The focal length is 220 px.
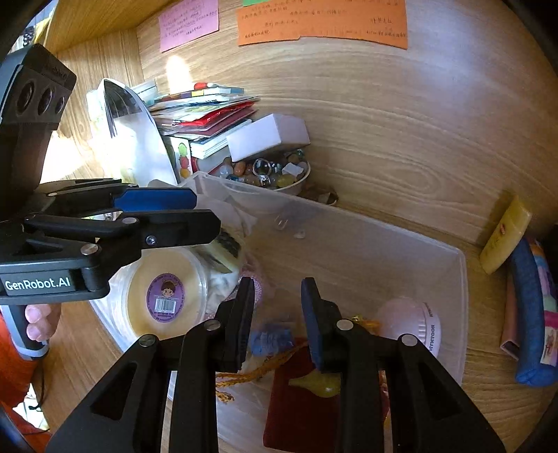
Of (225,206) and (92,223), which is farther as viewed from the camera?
(225,206)

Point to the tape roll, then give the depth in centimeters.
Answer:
[164, 296], 10.6 centimeters

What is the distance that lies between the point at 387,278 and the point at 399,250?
1.48 inches

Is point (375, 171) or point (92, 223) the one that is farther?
point (375, 171)

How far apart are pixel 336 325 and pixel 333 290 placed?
0.117m

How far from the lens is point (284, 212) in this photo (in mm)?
187

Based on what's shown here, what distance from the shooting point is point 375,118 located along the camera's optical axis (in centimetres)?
19.9

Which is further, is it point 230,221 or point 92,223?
point 230,221

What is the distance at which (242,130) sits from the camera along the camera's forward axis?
218 millimetres

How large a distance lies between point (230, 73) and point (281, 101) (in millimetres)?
92

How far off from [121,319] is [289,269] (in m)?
0.156

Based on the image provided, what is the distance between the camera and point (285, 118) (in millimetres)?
211

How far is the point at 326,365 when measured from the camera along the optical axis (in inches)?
2.51

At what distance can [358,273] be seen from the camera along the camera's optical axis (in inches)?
7.42

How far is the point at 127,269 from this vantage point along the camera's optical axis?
8.7 centimetres

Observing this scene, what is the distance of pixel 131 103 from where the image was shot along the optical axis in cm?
18.1

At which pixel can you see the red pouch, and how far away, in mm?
[296,411], 72 mm

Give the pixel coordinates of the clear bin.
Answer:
(450, 279)

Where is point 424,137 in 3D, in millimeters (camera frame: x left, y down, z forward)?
(-164, -104, 181)

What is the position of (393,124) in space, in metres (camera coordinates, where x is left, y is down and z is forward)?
(-0.130, -0.120, 0.193)
